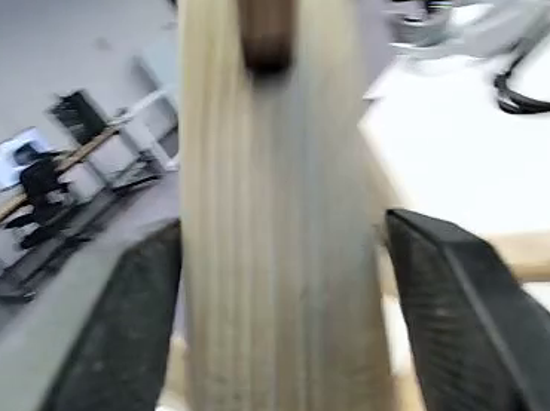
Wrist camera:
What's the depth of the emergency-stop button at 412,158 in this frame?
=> There isn't an emergency-stop button in this view.
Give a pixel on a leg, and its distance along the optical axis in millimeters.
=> 277,275, 87 mm
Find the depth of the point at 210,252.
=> Maybe 89 mm.
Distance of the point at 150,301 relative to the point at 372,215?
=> Straight line: 45 mm.
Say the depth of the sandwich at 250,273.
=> No sandwich in view, so I can't say.
